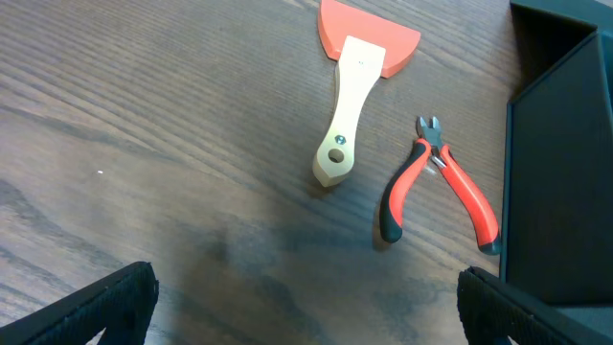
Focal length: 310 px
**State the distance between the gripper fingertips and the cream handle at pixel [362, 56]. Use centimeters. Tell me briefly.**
Measured from the fingertips, the cream handle at pixel [362, 56] is 19.7 centimeters away.

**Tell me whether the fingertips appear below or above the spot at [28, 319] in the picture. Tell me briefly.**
In the picture, the fingertips are above the spot at [28, 319].

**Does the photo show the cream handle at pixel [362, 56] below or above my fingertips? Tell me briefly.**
The cream handle at pixel [362, 56] appears above the fingertips in the photo.

